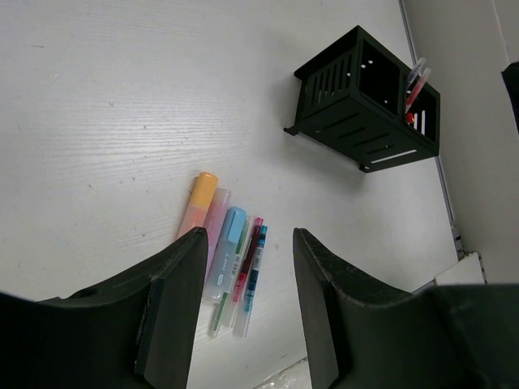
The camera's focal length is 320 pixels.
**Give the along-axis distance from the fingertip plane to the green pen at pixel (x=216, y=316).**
About 4.6cm, forward only.

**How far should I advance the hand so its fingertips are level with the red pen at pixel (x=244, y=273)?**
Close to 9.6cm.

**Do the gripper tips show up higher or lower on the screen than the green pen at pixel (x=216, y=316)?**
The gripper tips are higher in the camera image.

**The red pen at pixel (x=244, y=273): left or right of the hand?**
It's left for the red pen at pixel (x=244, y=273).

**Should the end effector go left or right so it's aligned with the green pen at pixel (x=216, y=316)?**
I'm going with left.

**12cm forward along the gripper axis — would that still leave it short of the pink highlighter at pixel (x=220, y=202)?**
yes

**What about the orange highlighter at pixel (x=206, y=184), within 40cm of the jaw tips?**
yes

